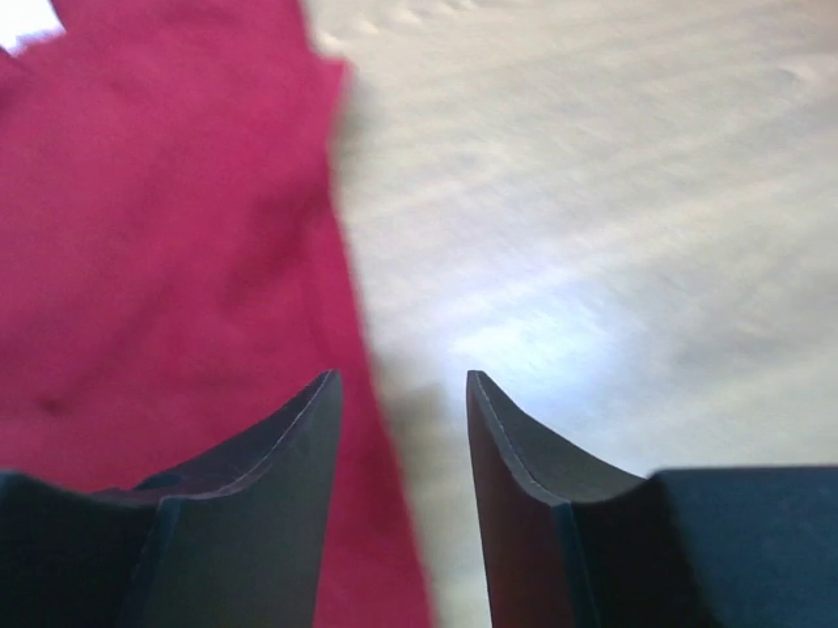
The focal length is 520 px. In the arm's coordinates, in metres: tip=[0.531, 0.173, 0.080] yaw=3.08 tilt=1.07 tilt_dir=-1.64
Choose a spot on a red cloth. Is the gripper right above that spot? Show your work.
Red cloth: pixel (176, 275)
Going straight down, the gripper lands at: (405, 394)
Offset right in the picture ~ -0.090 m
Offset up in the picture ~ 0.047 m
Picture right, in the arm's axes = (cos(yaw), sin(yaw)) = (cos(3.08), sin(3.08)) = (-0.998, 0.062)
Picture up, in the arm's axes = (-sin(yaw), cos(yaw)) = (-0.062, -0.998)
Move = offset right * picture right + offset up * picture up = -0.090 * (-0.998, 0.062) + 0.047 * (-0.062, -0.998) = (0.087, -0.052) m
Target = tip + move = (0.531, 0.173) + (0.087, -0.052) = (0.618, 0.121) m
Length of the move = sqrt(0.087**2 + (-0.052)**2) = 0.101 m
Lined up (within 0.02 m)? 0.101 >= 0.02, so no
